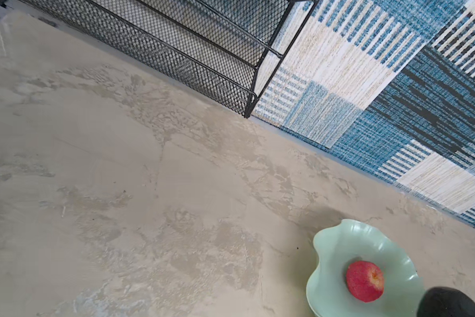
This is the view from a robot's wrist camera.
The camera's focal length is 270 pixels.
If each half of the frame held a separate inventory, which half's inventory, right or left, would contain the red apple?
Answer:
right
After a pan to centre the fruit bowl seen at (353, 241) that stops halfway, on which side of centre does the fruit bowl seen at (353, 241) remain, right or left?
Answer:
right
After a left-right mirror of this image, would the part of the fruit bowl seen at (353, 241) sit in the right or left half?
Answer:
left
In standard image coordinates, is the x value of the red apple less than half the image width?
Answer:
no
